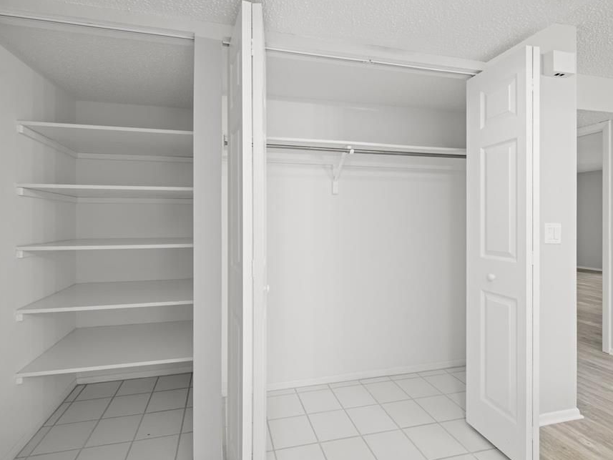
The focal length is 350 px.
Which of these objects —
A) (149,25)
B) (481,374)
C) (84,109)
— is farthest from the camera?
(84,109)

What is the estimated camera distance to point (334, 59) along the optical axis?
1957 mm

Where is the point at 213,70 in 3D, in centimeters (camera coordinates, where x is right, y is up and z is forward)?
(-46, 79, 169)

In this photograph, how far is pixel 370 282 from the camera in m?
2.86

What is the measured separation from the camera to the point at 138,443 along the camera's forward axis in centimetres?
196

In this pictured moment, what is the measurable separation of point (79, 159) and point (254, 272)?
81.9 inches

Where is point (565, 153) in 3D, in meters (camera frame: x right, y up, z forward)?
(1.54, 0.46, 2.12)

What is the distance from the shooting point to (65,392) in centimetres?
243

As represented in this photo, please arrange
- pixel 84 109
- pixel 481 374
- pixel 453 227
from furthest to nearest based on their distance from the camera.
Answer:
1. pixel 453 227
2. pixel 84 109
3. pixel 481 374

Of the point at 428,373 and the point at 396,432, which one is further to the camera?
the point at 428,373

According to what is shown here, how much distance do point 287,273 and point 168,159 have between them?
1279 mm

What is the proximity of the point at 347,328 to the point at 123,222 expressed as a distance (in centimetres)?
197

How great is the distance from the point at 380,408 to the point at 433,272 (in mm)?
1211

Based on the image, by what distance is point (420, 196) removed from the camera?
2.97m

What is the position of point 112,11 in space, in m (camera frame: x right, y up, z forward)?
(-0.89, 1.00, 1.54)

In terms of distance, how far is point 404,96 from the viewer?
107 inches

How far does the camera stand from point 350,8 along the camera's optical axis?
1.63 metres

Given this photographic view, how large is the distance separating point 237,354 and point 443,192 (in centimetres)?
229

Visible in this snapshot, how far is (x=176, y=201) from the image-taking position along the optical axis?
9.06ft

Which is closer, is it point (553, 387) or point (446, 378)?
point (553, 387)

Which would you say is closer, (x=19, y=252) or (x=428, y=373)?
(x=19, y=252)

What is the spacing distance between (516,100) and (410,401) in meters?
2.01

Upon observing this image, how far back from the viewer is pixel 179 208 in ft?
9.14
